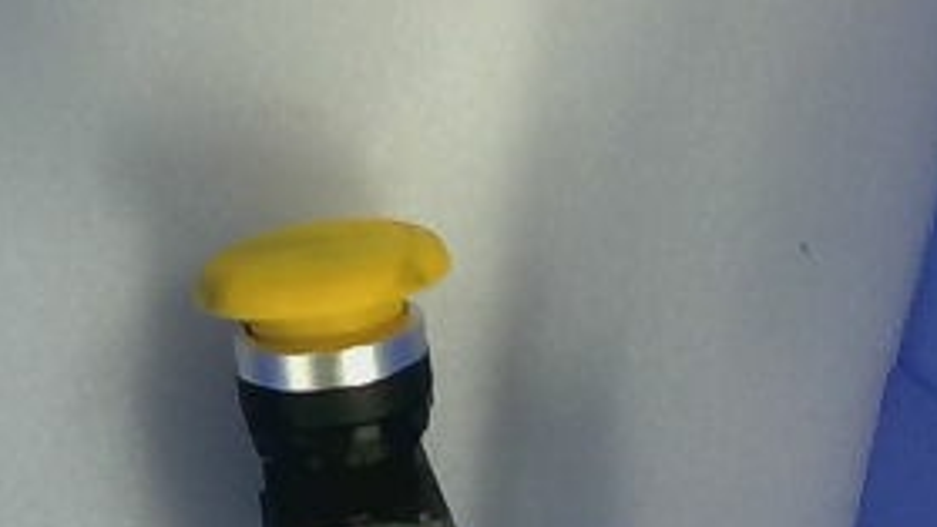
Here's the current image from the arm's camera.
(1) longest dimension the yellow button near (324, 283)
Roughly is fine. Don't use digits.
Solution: three centimetres
